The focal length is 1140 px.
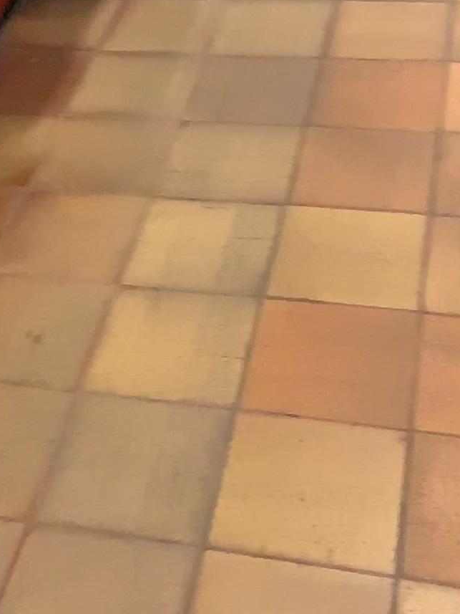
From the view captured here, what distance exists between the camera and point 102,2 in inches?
104

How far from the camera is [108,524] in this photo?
1.59 meters

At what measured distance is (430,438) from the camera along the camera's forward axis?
168 cm

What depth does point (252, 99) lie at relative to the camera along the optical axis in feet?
7.68

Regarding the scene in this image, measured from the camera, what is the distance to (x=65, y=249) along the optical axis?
2.03 m

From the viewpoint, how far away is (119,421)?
1.73m

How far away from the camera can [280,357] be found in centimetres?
180

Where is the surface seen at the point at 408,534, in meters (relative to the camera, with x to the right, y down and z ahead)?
(0.24, 0.30, 1.56)

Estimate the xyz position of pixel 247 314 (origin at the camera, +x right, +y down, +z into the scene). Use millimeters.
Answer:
(28, 11, 1878)

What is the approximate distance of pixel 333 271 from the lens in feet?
6.38

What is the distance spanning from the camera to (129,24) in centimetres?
258
